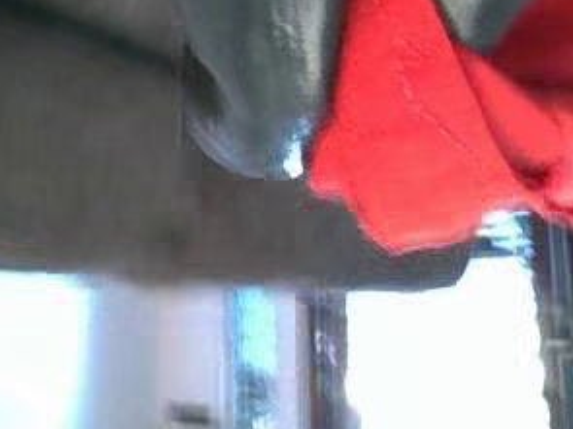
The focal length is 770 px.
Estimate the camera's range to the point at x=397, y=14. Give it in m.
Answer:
About 0.06 m
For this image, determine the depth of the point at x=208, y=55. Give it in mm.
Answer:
About 65 mm
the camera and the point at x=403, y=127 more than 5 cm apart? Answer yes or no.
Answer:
Yes
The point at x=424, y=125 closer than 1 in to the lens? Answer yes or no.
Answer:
No
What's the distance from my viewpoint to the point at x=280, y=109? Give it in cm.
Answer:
About 7 cm
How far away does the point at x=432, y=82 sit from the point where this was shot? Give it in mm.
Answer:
About 66 mm
